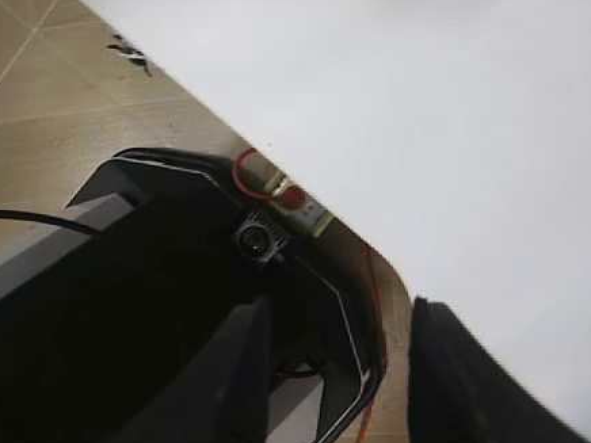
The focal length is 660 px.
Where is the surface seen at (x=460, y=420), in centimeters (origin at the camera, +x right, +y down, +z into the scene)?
(2.1, 2.5, 8.2)

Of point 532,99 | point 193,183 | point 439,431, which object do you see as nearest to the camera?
point 439,431

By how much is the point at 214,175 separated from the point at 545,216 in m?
0.804

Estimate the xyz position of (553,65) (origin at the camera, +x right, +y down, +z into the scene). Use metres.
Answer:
(0.119, -0.072, 0.299)

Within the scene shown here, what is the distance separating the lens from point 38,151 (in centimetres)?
132.2

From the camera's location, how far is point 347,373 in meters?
0.986

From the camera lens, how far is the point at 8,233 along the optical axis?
4.341ft

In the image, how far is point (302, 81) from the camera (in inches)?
12.89

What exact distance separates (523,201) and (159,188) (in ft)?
2.710

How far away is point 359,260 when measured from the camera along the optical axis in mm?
1101

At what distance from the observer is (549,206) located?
0.303 meters

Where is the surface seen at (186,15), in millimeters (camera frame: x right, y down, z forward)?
(-55, -104, 339)

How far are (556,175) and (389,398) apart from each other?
916 millimetres

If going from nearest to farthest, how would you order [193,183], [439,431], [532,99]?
[439,431]
[532,99]
[193,183]

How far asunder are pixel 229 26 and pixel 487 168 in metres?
0.145

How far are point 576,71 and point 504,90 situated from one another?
0.033 m

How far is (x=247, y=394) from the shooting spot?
0.098 m

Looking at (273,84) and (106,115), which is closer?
(273,84)

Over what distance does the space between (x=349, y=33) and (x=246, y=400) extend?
0.832 feet

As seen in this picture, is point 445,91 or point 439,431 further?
point 445,91

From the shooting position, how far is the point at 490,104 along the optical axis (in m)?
0.307

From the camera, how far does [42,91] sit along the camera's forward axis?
130.7 cm

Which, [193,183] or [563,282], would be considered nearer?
[563,282]
